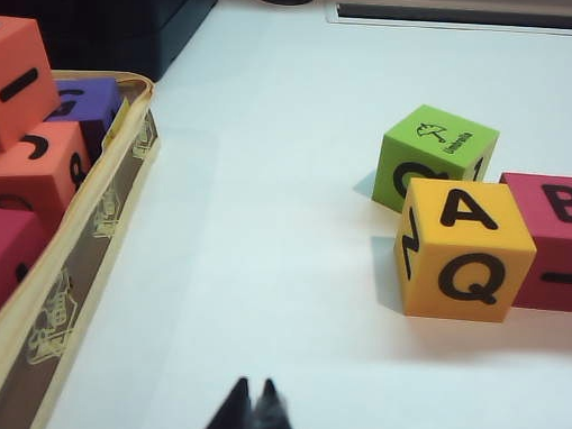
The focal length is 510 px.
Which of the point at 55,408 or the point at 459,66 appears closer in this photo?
the point at 55,408

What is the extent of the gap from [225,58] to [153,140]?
164mm

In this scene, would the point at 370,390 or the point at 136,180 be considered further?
the point at 136,180

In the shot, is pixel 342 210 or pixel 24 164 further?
pixel 342 210

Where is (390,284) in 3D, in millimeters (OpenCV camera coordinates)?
(56, 38, 274)

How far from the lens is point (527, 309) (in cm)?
26.3

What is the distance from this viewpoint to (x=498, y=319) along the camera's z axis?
254mm

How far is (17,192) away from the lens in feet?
0.833

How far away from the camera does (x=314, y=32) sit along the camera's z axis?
21.44 inches

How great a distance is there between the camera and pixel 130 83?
338mm

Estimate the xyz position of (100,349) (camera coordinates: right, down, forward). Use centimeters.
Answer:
(-8.4, 6.1, 23.9)

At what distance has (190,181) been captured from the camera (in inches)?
13.29

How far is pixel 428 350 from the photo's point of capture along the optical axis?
24.3cm

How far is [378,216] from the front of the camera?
31.6 cm

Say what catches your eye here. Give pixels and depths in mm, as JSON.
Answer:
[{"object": "lime-green cube", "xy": [433, 156], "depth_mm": 282}]

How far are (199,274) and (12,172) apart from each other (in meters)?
0.102

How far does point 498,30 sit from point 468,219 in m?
0.425

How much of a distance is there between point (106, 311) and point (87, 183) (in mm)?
64
